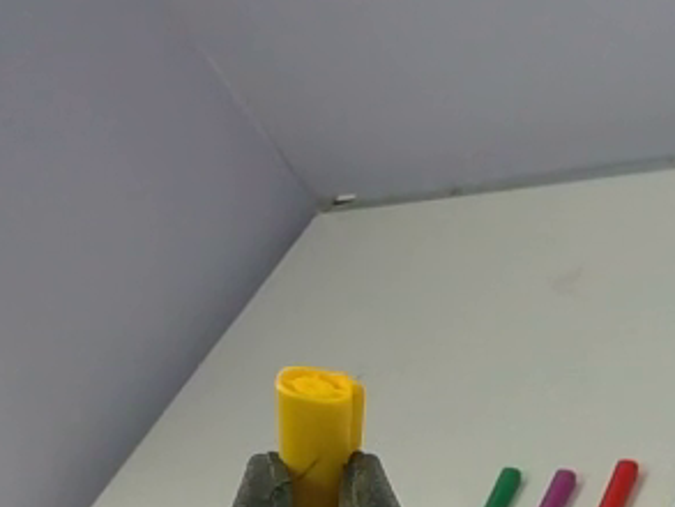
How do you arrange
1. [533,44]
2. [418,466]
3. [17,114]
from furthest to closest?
1. [17,114]
2. [533,44]
3. [418,466]

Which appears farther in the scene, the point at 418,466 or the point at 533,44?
the point at 533,44

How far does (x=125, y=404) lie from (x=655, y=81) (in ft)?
1.781

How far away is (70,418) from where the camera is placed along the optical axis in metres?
0.822

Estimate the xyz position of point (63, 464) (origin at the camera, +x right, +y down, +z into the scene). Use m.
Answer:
(-0.254, 0.194, 0.815)

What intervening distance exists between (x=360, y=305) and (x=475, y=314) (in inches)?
5.35

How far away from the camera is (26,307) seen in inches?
31.62

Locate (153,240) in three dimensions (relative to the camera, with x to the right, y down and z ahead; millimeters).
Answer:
(-180, -11, 893)

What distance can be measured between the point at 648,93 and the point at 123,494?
541mm

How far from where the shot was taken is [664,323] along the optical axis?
0.562 meters

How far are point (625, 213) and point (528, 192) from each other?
0.116 meters

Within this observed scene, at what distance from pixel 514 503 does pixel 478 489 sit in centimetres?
3.2

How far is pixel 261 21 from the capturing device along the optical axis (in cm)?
87.0

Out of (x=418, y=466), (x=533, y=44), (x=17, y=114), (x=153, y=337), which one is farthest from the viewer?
(x=153, y=337)

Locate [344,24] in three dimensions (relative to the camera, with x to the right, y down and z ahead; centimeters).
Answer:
(0.5, -19.6, 81.7)

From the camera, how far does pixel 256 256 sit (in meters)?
0.974

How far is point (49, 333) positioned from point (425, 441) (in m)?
0.389

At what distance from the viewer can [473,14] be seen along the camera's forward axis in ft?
2.405

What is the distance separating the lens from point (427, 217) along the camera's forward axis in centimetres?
83.9

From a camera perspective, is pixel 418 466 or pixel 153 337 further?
pixel 153 337

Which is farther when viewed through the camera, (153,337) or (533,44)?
(153,337)

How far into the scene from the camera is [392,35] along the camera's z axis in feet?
2.607

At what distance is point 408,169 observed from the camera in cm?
90.3
